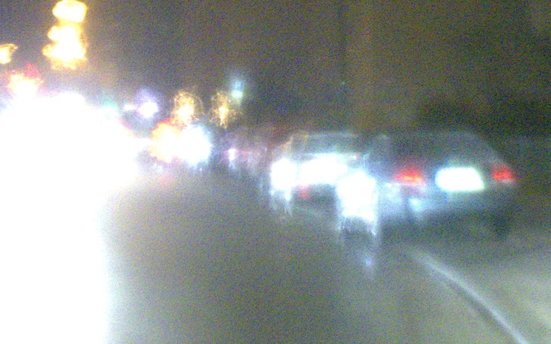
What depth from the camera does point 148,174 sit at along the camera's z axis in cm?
5225

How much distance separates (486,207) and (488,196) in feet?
0.47

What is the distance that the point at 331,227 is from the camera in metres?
32.5

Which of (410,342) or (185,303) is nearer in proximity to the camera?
(410,342)

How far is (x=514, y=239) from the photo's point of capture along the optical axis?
21421mm

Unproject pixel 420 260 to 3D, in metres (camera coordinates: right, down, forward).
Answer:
(1.88, 1.14, 21.20)

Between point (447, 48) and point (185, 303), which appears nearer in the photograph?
point (185, 303)

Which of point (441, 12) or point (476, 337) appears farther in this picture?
point (441, 12)

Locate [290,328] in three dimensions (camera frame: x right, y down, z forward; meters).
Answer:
(0.11, 1.17, 12.24)

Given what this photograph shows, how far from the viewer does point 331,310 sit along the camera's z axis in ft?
45.9

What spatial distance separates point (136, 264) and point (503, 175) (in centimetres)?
576

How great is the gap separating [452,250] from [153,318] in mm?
9201

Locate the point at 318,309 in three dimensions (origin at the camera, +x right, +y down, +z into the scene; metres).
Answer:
(0.37, 1.19, 14.19)

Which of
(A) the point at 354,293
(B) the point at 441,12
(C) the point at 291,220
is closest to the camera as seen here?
(A) the point at 354,293

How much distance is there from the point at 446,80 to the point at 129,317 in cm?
5669

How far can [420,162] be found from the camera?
2138cm

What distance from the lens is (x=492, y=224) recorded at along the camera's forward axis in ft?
70.1

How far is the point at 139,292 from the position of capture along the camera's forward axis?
1484cm

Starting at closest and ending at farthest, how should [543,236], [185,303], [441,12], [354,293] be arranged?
[185,303]
[354,293]
[543,236]
[441,12]

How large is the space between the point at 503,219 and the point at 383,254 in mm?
1629

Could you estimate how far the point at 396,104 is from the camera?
68375mm

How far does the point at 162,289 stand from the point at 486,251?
7.40m

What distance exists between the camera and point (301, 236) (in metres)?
32.4
